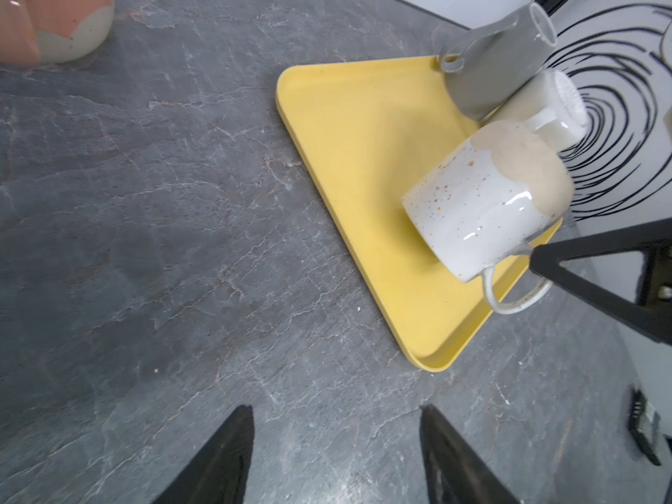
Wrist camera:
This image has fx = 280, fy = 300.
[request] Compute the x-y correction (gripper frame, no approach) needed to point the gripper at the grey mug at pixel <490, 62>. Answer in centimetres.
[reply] Right: 18.5 centimetres, up: 13.0 centimetres
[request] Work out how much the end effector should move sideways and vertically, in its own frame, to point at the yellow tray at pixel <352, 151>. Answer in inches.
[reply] Right: 0.7 inches, up: 2.0 inches
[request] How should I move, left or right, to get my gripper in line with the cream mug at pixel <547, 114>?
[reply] Right
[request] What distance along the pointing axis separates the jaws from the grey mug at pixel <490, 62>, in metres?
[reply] 0.328 metres
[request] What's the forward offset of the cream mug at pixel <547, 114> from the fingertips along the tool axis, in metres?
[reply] 0.283 metres
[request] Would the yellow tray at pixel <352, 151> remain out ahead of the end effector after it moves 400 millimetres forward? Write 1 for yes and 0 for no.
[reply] 0
